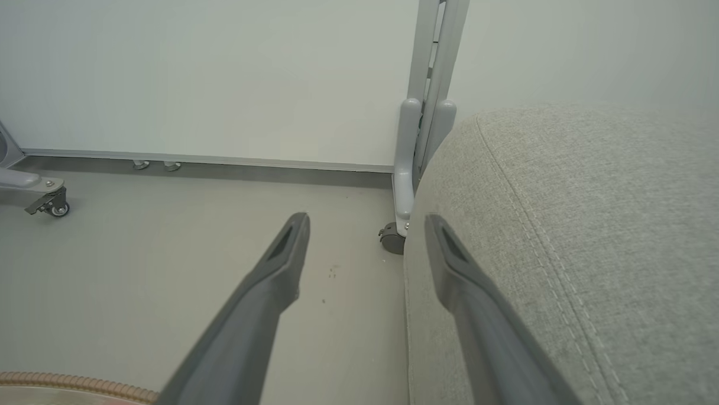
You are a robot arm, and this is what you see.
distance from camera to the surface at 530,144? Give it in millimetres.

Around 226 millimetres.

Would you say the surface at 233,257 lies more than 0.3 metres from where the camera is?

yes

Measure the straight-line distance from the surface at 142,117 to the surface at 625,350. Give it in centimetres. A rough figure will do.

About 79 centimetres apart.

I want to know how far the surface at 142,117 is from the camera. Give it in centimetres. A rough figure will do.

It's roughly 60 centimetres from the lens.

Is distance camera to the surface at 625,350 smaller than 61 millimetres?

no

